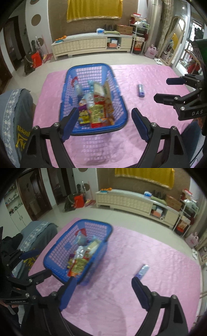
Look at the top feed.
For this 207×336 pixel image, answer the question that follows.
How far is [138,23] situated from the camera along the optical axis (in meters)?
1.10

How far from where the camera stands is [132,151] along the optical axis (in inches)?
8.13

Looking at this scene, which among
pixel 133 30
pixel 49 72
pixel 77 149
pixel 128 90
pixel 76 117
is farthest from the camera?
pixel 133 30

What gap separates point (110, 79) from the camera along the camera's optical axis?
30.4cm

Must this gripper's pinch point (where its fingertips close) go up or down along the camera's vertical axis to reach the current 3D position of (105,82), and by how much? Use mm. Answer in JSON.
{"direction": "up", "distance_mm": 55}

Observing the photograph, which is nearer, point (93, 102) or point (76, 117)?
point (76, 117)

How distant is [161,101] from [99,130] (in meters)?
0.14

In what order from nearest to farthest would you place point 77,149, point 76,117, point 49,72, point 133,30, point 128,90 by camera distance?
point 76,117 → point 77,149 → point 128,90 → point 49,72 → point 133,30

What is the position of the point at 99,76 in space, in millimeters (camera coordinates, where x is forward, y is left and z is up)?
(356, 23, 46)

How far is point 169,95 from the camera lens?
103 mm

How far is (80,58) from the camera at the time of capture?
1.40m

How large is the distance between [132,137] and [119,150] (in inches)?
2.76

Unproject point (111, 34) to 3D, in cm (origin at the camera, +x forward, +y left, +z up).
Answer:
(130.2, -12.2, 102.4)

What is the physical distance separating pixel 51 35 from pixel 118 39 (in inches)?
60.37

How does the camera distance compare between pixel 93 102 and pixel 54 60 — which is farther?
pixel 54 60

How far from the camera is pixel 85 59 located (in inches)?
54.51

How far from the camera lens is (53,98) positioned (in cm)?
34.2

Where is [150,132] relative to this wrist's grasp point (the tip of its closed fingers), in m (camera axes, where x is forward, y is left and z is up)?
(-0.068, -0.048, -0.013)

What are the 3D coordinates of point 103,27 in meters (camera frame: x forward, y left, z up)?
(1.401, 0.022, 1.315)

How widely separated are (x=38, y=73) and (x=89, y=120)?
5.092 ft

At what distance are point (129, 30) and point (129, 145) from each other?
1827 mm

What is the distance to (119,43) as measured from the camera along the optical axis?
59.16 inches

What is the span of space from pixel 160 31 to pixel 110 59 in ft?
4.96

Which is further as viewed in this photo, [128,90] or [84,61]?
[84,61]

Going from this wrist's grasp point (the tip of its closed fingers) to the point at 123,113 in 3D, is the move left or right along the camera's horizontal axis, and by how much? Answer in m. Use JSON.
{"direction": "right", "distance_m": 0.051}

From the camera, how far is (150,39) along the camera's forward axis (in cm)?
135.3

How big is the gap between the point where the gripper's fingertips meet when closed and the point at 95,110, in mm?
162
